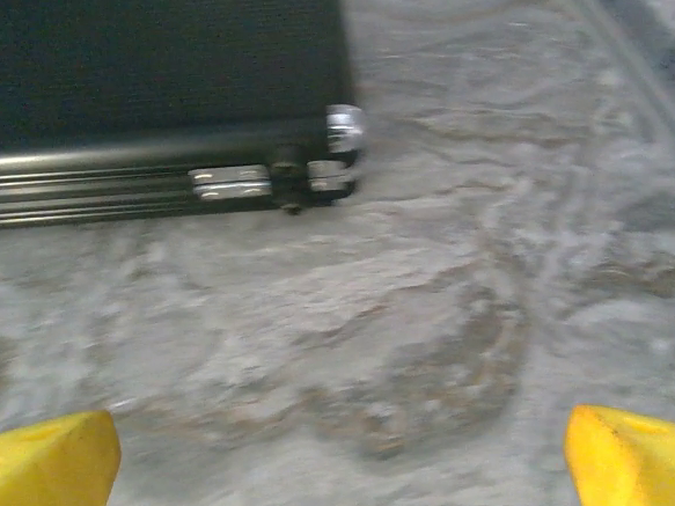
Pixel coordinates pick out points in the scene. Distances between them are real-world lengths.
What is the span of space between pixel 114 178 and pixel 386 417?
16.6 centimetres

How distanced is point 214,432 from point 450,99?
245mm

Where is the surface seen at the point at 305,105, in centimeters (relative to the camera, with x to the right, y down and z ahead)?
(-1.4, -6.5, 19.9)

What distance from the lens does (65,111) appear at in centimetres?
19.9

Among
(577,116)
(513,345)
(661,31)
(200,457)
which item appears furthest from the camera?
(661,31)

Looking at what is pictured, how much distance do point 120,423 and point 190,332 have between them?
4.9cm

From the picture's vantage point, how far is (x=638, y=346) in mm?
212

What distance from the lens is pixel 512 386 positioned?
20.4 centimetres

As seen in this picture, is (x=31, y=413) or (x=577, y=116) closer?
(x=31, y=413)

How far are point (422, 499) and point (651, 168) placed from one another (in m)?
0.228

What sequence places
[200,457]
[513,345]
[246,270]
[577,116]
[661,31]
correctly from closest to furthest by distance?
[200,457], [513,345], [246,270], [577,116], [661,31]

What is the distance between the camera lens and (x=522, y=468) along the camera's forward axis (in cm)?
18.7

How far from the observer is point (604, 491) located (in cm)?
8.1

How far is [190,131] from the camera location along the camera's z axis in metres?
0.199

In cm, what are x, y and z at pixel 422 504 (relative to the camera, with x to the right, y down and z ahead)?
(3.4, 10.2, 18.0)

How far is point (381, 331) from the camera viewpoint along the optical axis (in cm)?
21.9

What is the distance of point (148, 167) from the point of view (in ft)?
0.676

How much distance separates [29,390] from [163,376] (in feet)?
0.202

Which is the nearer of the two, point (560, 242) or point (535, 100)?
point (560, 242)

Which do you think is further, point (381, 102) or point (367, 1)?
point (367, 1)

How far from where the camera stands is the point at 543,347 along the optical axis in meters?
0.213

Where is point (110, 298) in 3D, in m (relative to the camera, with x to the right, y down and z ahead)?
(-0.116, 0.023, 0.229)

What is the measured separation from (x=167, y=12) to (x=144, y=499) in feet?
0.760
